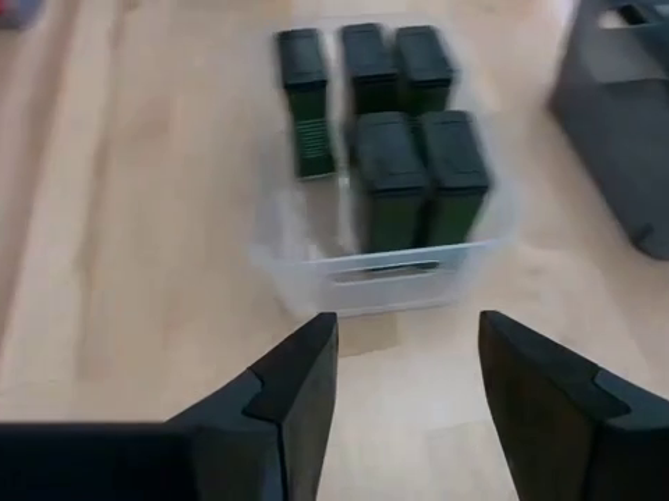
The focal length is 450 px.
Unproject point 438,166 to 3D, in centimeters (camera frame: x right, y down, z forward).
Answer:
(5.3, -4.3, 22.7)

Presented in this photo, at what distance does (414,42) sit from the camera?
283 millimetres

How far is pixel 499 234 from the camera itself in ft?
1.000

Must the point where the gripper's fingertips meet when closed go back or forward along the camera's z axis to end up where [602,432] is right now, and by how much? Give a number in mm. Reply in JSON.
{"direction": "back", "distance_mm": 52}

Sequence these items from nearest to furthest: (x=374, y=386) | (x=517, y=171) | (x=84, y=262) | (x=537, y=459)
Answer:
(x=537, y=459) < (x=374, y=386) < (x=84, y=262) < (x=517, y=171)

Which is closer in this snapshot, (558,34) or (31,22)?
(558,34)

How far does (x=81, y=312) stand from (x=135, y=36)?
0.952 feet

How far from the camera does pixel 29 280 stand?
11.87 inches

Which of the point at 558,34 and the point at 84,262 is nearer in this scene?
the point at 84,262

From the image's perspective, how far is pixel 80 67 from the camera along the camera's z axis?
41.9 centimetres

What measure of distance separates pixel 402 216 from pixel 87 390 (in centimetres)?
20.2

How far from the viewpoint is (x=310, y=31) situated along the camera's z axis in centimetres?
29.2

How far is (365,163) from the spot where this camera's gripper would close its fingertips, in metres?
0.137

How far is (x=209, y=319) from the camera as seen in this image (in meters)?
0.282

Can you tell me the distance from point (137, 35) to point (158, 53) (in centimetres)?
4.0

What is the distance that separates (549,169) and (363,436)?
0.241 metres

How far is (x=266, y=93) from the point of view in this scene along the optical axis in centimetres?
39.1

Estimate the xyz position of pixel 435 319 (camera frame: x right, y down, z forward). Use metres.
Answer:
(0.063, 0.043, 0.275)

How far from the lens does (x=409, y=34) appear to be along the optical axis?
11.34 inches

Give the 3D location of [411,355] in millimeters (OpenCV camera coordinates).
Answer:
(46, 62, 263)

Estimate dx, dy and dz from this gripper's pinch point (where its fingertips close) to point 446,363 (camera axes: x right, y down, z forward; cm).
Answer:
(4.9, 4.8, 15.2)

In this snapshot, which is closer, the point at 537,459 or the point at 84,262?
the point at 537,459

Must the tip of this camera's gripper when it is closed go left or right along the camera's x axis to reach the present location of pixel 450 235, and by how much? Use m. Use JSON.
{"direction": "right", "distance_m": 0.048}

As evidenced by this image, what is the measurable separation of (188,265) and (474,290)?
0.615 ft

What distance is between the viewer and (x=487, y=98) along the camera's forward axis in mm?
381

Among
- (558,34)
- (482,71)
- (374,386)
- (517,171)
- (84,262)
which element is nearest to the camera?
(374,386)

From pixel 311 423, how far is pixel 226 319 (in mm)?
214
